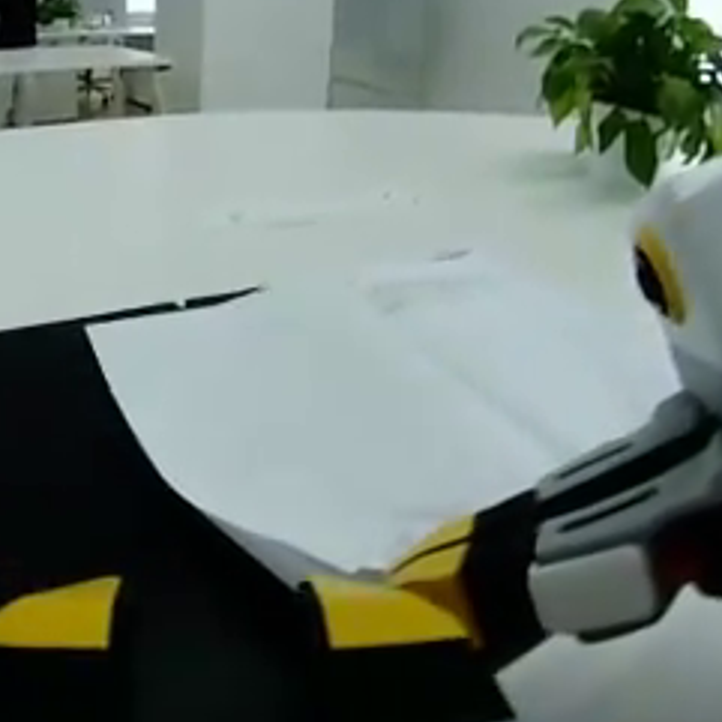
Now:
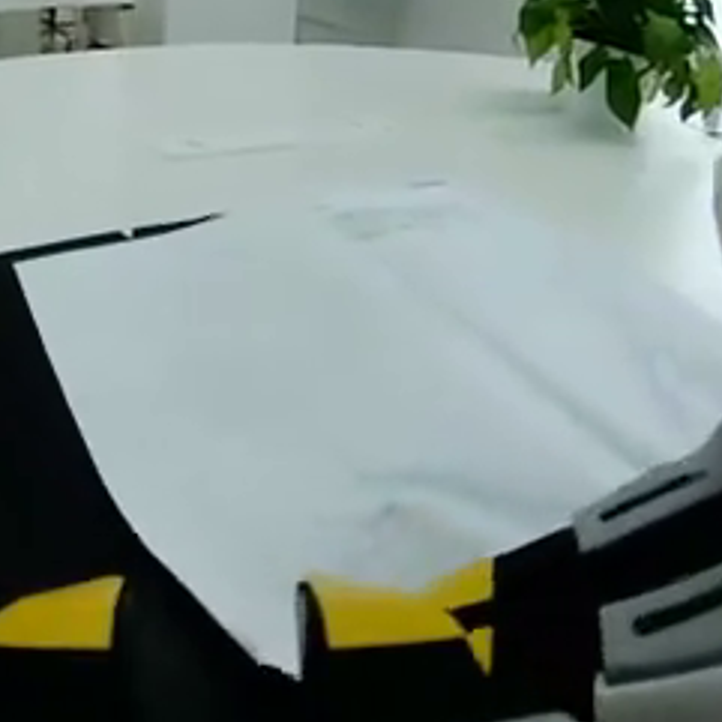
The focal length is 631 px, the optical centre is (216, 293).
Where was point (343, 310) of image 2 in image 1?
[378, 374]
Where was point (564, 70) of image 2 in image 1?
[585, 134]
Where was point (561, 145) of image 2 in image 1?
[585, 208]
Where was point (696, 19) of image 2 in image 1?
[711, 76]
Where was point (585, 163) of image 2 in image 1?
[606, 225]
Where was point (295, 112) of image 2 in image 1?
[331, 182]
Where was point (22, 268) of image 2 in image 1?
[93, 332]
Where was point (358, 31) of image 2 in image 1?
[388, 90]
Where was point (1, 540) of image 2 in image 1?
[86, 571]
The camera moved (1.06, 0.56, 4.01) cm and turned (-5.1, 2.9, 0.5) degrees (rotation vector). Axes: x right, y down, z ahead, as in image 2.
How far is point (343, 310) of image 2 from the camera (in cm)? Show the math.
In image 1: (378, 374)
Lens distortion: small
Corrected for the turn = (378, 374) rotated by (5.1, -2.9, -0.5) degrees = (344, 316)
Disparity in y = 316 - 310 = 6 px, too small to triangulate
Depth by eye ~ 31.0 cm
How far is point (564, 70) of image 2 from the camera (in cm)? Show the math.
In image 1: (585, 134)
Lens distortion: too large to triangulate
Depth by eye ~ 76.8 cm
